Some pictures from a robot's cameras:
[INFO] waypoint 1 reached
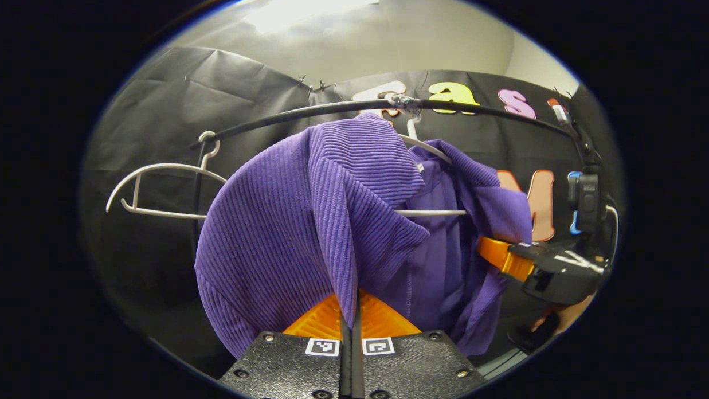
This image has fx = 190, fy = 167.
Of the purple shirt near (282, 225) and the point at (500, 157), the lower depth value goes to the purple shirt near (282, 225).
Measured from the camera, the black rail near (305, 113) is 9 inches away.
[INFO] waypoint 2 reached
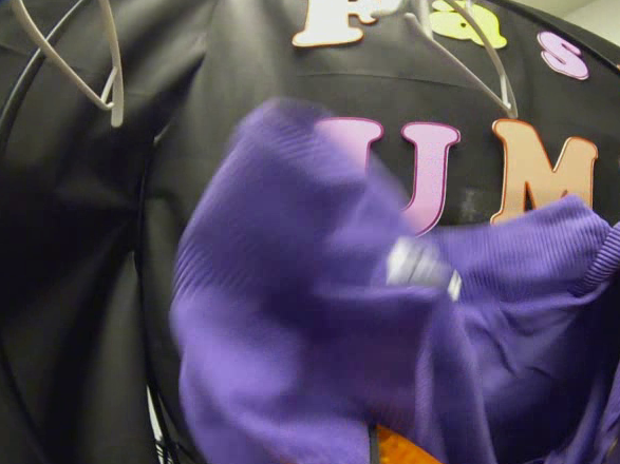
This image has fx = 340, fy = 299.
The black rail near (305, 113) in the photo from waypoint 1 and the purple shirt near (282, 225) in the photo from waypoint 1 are 8 inches apart.
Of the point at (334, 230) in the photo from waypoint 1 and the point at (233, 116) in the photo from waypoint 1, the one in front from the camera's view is the point at (334, 230) in the photo from waypoint 1.
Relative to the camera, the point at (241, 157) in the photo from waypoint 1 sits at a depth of 20 inches.
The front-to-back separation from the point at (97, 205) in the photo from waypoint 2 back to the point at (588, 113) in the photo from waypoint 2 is 5 inches.
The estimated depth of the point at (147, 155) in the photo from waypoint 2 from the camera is 24 inches.
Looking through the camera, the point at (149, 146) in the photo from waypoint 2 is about 24 inches away.
